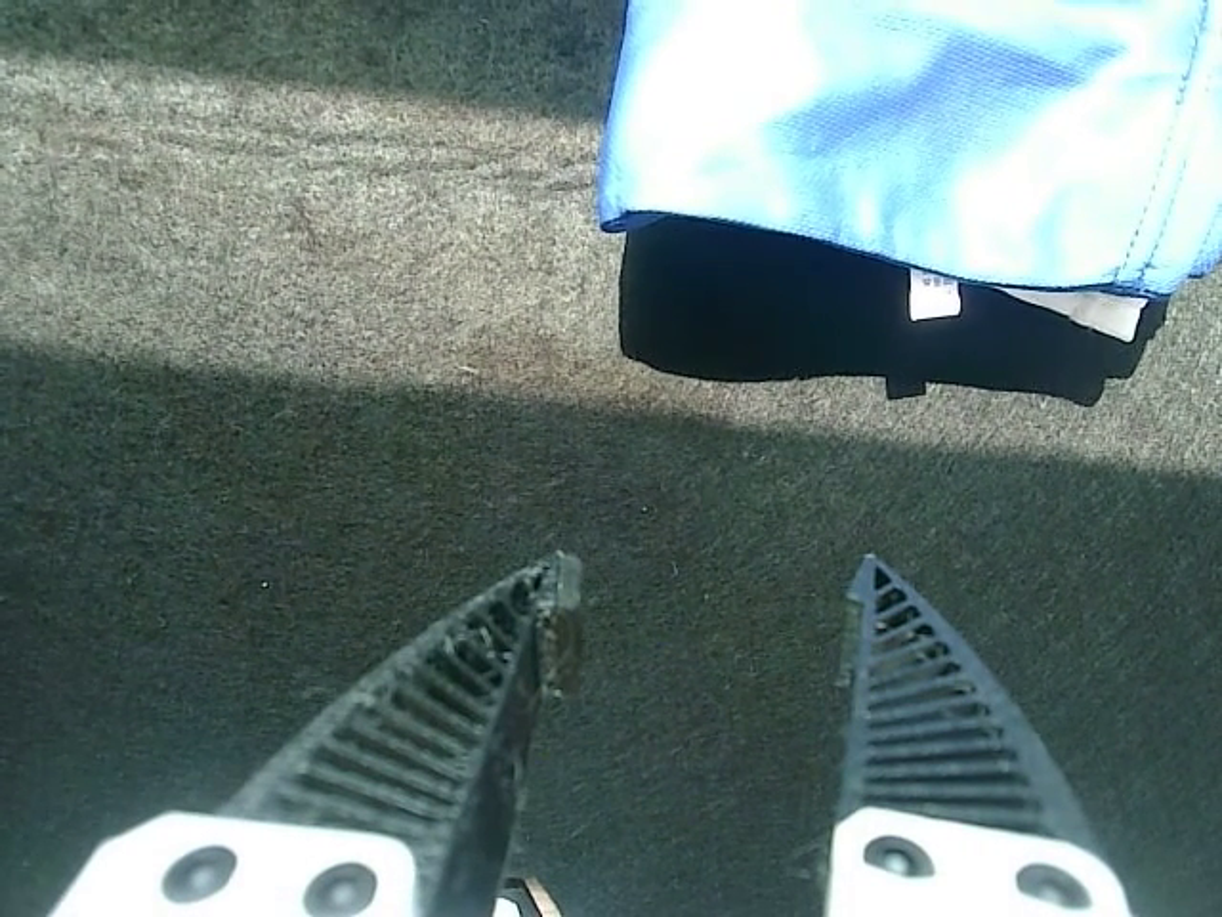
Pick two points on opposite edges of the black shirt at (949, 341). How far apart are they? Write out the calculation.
Actual span ~ 17.2 cm
Opposite edges: (618, 286), (1133, 372)
Span in the image = sqrt((1133 - 618)**2 + (372 - 286)**2) = 522 px
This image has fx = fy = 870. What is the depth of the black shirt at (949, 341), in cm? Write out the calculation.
Distance = focal length * actual span / span in the image = 870 * 17.2 / 522 = 28.7 cm
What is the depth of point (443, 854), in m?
0.080
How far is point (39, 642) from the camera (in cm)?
24.5
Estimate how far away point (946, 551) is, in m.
0.276
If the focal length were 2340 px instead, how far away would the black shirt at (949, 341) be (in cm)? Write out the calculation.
Distance = focal length * actual span / span in the image = 2340 * 17.2 / 522 = 77.1 cm
